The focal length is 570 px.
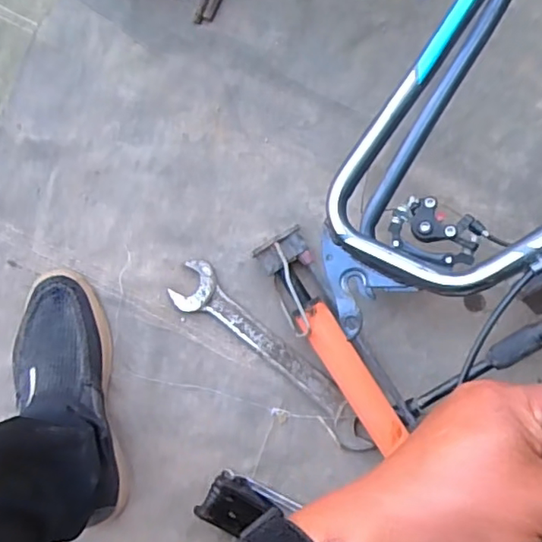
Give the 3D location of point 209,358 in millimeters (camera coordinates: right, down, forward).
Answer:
(-67, 95, 620)

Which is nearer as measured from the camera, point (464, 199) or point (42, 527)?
point (42, 527)

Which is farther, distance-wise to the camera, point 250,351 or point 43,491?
point 250,351

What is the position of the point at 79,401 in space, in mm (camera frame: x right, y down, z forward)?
(-190, 129, 565)

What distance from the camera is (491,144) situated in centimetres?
59.2

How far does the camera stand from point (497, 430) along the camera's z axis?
255mm

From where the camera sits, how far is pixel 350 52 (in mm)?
606

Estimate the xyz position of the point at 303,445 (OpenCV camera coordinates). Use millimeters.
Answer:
(35, 188, 613)

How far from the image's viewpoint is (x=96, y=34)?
618 mm

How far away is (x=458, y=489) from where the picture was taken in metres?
0.24

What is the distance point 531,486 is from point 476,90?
459 mm

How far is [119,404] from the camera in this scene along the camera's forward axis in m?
0.63

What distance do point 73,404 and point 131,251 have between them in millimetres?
175

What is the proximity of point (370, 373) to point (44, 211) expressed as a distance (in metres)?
0.39

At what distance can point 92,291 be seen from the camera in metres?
0.63

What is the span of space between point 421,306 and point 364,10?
31.9cm

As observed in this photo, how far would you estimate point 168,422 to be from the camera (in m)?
0.63

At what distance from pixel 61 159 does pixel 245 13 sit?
256mm

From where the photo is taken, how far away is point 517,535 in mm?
241

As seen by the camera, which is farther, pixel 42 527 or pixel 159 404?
pixel 159 404

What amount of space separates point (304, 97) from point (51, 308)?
0.35 metres
